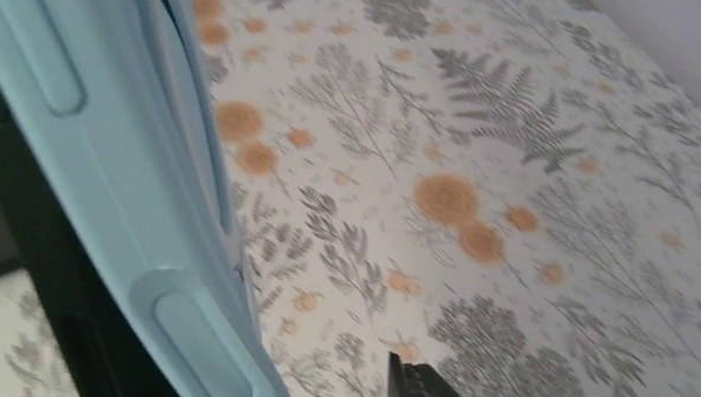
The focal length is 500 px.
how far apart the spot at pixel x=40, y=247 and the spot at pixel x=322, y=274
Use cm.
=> ~27.0 centimeters
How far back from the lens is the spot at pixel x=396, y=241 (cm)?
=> Maybe 34.8 centimeters.
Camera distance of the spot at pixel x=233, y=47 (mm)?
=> It's 441 millimeters away.
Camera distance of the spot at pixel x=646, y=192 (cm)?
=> It's 39.6 centimeters away.
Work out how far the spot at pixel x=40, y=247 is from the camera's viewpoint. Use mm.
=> That's 63 millimeters.
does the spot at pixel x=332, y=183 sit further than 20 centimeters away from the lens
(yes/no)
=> yes
